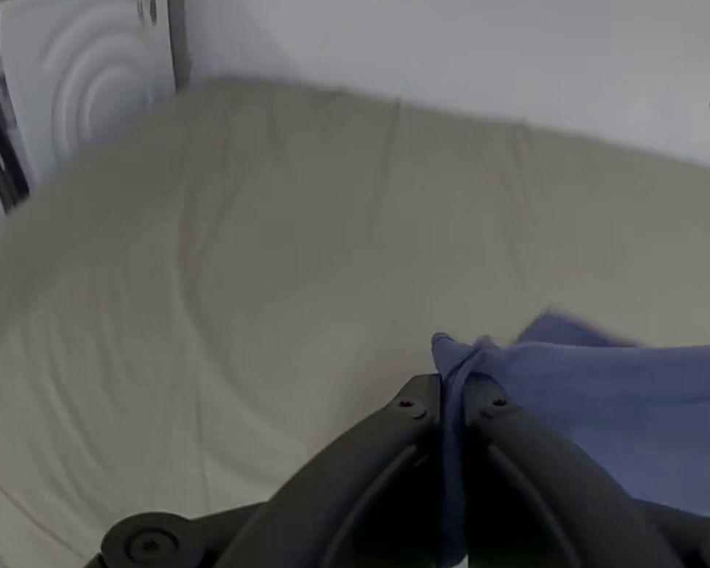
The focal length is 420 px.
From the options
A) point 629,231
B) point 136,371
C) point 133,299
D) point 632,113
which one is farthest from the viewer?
point 632,113

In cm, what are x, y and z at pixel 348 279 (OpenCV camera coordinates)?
(-1.0, -0.6, 64.4)

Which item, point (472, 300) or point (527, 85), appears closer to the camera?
point (472, 300)

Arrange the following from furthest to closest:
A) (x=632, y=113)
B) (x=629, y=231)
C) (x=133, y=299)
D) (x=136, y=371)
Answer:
(x=632, y=113) > (x=629, y=231) > (x=133, y=299) > (x=136, y=371)

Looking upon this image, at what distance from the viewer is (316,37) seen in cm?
101.6

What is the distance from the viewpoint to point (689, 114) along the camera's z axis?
0.804 metres

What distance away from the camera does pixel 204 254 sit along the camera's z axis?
0.674 m

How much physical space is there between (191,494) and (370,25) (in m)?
1.070

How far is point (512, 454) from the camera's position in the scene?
76mm

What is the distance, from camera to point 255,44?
3.564 ft

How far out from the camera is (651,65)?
30.11 inches

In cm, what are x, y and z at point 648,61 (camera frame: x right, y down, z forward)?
(74.0, -55.4, 76.3)

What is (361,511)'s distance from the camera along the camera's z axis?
0.067 meters

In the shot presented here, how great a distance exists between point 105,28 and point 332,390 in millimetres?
983

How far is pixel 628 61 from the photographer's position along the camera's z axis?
783mm

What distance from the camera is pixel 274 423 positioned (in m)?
0.470

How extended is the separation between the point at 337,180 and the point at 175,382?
519 millimetres

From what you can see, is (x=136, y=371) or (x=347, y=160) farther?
(x=347, y=160)

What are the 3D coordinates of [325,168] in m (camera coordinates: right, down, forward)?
(-0.068, -0.245, 0.875)

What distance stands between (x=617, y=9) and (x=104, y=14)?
1.289 meters

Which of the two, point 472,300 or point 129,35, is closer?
point 472,300

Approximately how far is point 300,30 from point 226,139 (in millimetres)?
386

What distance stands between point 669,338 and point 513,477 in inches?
25.62
